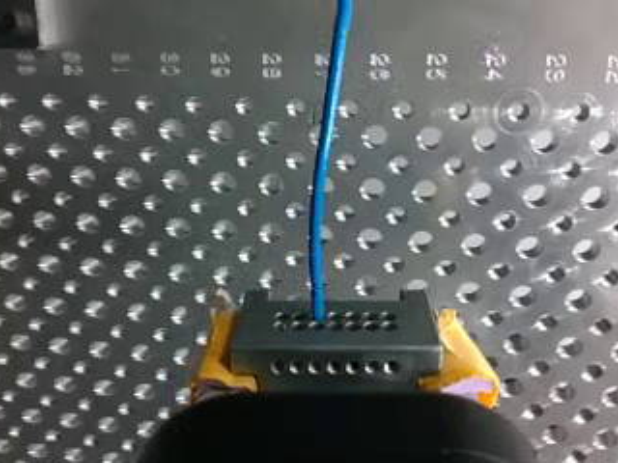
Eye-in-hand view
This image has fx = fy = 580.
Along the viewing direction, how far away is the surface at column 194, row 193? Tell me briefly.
Somewhere near 23.8 centimeters.
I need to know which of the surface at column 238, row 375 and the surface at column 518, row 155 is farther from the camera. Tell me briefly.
The surface at column 518, row 155 is deeper.
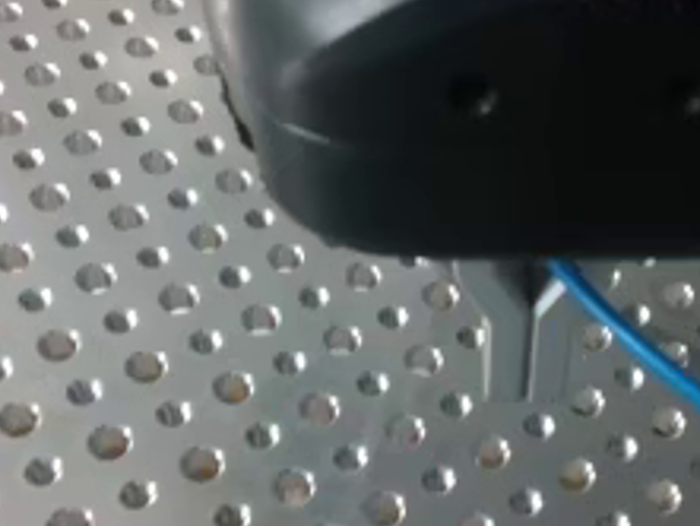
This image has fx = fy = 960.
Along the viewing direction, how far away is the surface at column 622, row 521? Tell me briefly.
Somewhere near 20.6 centimeters.
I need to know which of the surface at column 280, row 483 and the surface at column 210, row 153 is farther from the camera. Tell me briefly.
The surface at column 210, row 153 is deeper.
